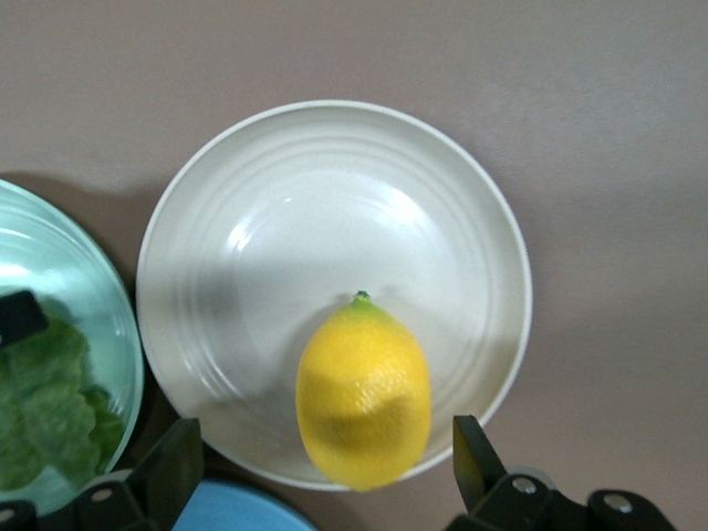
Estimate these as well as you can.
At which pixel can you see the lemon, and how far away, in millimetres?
363,395, 173 millimeters
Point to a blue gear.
I don't see a blue gear.
